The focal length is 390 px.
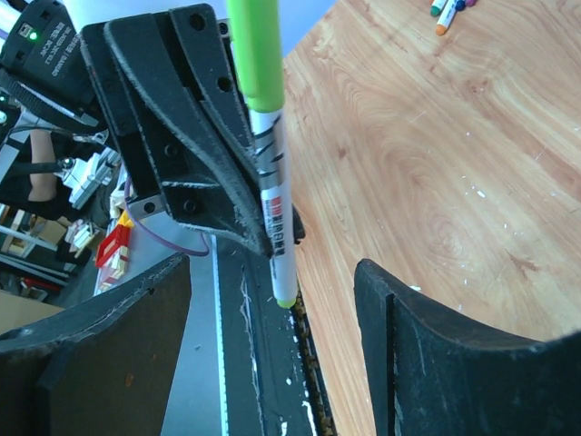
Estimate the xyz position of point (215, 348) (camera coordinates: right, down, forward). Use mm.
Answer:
(-97, 169, 506)

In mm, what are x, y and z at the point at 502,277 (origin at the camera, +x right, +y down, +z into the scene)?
(161, 45, 296)

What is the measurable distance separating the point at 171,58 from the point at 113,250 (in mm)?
812

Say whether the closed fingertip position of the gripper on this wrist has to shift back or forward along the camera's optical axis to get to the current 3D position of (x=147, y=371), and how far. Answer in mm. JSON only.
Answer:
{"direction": "back", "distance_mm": 48}

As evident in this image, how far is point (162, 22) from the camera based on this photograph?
0.579 ft

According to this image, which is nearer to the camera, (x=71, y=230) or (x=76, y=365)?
(x=76, y=365)

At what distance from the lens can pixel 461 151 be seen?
371mm

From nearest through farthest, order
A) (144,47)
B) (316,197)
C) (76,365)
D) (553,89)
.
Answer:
(76,365) → (144,47) → (553,89) → (316,197)

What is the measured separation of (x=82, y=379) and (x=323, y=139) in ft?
1.631

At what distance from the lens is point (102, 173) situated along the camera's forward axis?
1.394 meters

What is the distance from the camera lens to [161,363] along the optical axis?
0.368 feet

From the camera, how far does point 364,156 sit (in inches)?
18.33

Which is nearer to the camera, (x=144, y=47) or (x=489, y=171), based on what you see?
(x=144, y=47)

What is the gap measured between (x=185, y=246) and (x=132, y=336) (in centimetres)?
62.3

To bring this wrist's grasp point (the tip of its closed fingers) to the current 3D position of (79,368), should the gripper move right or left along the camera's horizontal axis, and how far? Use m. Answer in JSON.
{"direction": "left", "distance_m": 0.031}

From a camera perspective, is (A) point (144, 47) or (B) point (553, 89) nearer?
(A) point (144, 47)

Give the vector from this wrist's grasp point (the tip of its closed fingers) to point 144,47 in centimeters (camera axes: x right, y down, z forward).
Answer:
(-5.7, -9.2, 2.0)

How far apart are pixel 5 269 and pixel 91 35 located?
16.174 ft

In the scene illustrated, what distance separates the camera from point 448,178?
367mm

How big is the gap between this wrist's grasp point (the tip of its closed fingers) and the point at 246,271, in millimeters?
389

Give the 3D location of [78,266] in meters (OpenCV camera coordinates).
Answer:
(-2.270, 0.520, 4.133)

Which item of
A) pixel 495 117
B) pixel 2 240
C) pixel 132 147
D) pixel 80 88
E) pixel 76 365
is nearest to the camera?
pixel 76 365

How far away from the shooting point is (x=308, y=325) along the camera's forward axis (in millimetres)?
420

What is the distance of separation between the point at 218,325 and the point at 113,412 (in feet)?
1.495

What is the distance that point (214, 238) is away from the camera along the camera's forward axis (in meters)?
0.627

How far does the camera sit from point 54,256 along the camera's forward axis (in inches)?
162.56

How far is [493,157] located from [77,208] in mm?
1535
